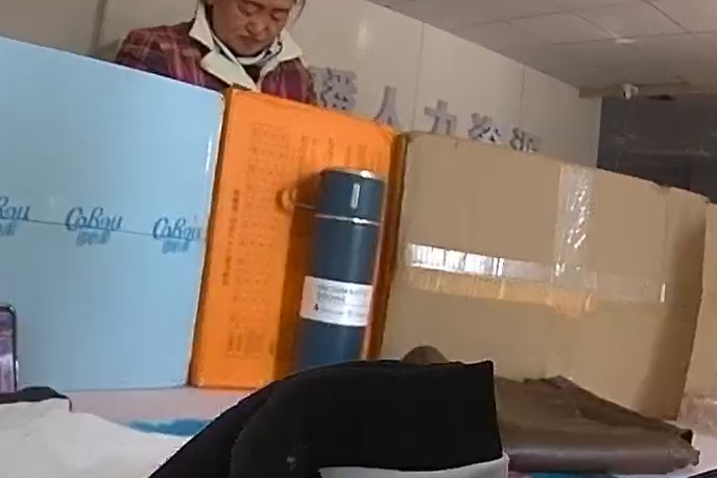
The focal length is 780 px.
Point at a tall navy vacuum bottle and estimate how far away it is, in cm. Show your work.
Location: (338, 287)
Edge pixels: (309, 266), (374, 275)
Span in pixels = sqrt((374 - 309)^2 + (275 - 266)^2) = 66 px
Real span ≈ 6.2 cm
Distance from the camera = focal length * real span / span in pixels = 780 * 6.2 / 66 = 73.3 cm
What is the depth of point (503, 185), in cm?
80.7
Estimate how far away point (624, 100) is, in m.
5.924
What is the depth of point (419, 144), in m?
0.790
